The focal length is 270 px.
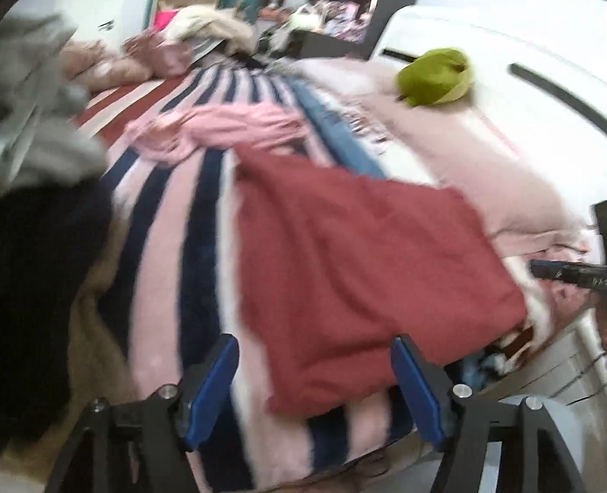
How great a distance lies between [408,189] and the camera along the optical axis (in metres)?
0.33

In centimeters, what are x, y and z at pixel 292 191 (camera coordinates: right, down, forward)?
(-1.1, -5.3, 25.5)

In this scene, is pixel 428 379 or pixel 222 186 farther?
pixel 222 186

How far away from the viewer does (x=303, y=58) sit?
123.5 cm

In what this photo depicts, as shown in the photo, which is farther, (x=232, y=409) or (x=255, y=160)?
(x=255, y=160)

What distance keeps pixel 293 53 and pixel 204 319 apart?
1.63 metres

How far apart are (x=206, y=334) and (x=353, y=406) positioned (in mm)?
114

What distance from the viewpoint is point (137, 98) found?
0.57m

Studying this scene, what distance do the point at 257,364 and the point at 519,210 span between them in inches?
18.13

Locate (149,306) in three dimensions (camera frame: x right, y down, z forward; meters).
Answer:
(-0.113, 0.041, 0.169)

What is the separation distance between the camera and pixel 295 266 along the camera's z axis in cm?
21.3

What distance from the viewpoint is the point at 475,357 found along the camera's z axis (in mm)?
207

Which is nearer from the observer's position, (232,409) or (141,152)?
(232,409)

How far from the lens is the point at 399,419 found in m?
0.17

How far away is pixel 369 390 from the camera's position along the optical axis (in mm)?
151

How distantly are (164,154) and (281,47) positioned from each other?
1651 mm

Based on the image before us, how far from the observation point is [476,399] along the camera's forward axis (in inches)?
2.36
